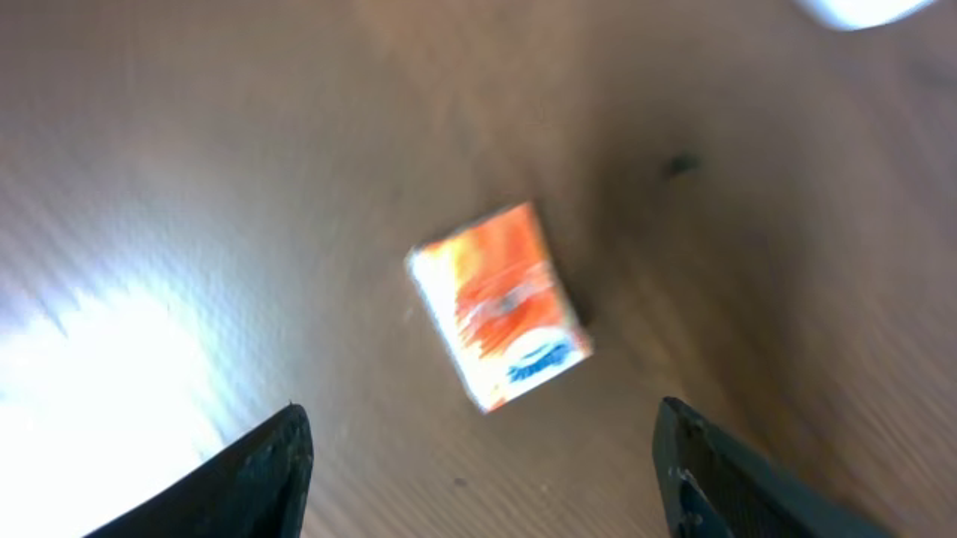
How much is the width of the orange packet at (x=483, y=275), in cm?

About 5.4 centimetres.

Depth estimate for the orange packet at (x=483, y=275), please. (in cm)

It's 19.9 centimetres away.

